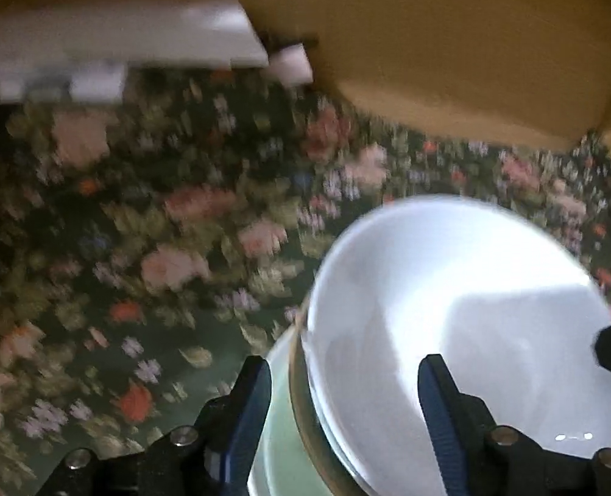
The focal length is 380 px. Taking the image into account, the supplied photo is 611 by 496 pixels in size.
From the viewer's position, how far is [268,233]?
11.20 inches

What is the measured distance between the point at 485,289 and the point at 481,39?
0.344 meters

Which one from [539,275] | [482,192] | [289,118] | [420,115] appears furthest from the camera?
[420,115]

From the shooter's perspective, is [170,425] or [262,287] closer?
[170,425]

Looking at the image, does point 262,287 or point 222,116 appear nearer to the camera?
point 262,287

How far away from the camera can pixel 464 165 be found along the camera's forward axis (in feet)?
1.384

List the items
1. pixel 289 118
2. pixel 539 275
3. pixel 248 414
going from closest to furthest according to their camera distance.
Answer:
pixel 248 414, pixel 539 275, pixel 289 118

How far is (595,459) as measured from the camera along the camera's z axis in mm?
53

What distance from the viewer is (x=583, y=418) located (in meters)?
0.118

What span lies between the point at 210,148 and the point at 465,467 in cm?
32.6

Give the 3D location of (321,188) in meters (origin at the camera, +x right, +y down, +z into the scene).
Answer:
(0.014, -0.053, 0.329)

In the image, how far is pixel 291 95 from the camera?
0.324 metres

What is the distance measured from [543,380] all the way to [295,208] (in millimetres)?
224

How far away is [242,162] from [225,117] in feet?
0.184

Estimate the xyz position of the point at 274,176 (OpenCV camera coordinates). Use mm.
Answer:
(-29, -65, 335)

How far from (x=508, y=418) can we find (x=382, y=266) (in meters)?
0.095

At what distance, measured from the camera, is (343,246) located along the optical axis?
0.442 ft

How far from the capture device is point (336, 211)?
1.020 ft

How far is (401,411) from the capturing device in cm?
14.0

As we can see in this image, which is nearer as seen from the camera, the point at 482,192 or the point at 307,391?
the point at 307,391

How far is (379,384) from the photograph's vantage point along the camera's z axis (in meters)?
0.143

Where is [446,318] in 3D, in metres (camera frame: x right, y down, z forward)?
(0.069, 0.034, 0.171)

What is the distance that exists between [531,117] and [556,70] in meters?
0.079
